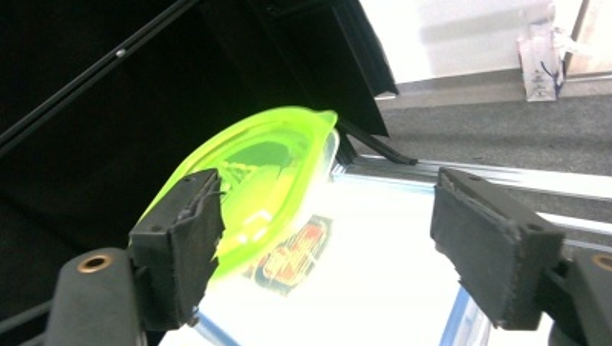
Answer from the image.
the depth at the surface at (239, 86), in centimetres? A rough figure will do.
139 cm
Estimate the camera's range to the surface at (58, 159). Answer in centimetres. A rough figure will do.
101 cm
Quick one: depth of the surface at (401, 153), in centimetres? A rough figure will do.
152 cm
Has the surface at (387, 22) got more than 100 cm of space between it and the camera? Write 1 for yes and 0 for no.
1
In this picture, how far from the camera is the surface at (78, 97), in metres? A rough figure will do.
1.01 m
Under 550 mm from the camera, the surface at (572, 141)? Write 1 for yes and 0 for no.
0
